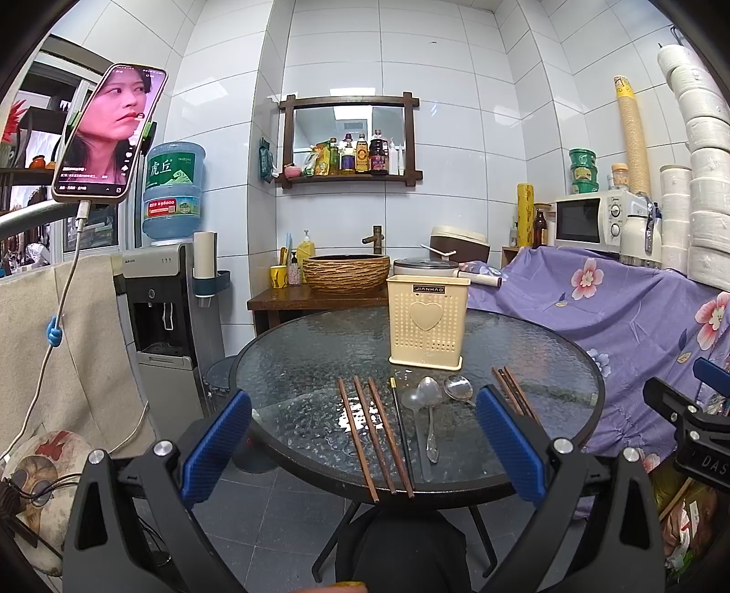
What's the depth of the wooden-handled spoon @ x=459, y=388 in this frame?
38.6 centimeters
What's the depth of the cream perforated utensil holder @ x=429, y=326 in this frame?
47.6 centimeters
What's the depth of the basket sink @ x=347, y=272 in this frame?
108.8 centimeters
What's the depth of pixel x=456, y=442 in this frame?
29.5 centimeters
What's the depth of pixel x=477, y=189 in this frame?
142.4 centimeters
What's the depth of the thin black chopstick @ x=401, y=425 in this frame?
33.6 centimeters
